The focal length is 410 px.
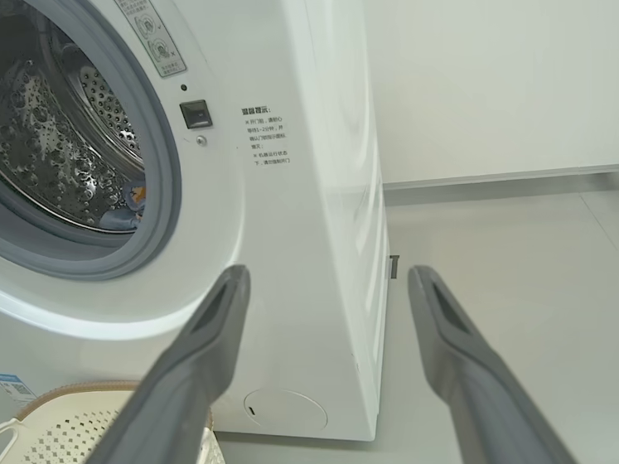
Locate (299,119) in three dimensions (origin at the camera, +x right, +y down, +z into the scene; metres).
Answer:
(-0.008, -0.081, 0.293)

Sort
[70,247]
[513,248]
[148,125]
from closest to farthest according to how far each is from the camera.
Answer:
[148,125] < [70,247] < [513,248]

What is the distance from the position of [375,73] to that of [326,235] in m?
0.658

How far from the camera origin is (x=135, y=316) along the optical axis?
0.477 meters

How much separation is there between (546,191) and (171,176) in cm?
97.1

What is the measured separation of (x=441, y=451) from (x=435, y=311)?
53.2 centimetres

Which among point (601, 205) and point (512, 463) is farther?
point (601, 205)

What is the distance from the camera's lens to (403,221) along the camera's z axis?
101.9cm

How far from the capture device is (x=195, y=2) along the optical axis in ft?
0.858

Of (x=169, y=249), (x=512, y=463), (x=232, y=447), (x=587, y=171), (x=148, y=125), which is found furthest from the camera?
(x=587, y=171)

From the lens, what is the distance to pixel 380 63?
874 millimetres

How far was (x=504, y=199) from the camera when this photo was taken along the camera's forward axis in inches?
40.03

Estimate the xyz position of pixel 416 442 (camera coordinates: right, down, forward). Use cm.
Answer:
(14.3, 28.5, 53.5)

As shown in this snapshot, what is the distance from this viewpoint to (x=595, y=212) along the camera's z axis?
0.902 metres

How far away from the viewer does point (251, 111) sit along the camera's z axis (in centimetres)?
29.5

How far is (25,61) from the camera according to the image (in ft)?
1.862

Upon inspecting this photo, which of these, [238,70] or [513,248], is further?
[513,248]

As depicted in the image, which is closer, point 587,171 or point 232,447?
point 232,447

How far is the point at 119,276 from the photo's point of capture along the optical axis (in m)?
0.449

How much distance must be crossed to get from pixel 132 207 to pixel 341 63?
1.125 ft

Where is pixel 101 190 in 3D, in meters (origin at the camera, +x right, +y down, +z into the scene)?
(-0.307, -0.060, 0.593)

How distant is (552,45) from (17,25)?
943 millimetres

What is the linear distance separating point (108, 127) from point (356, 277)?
1.551ft
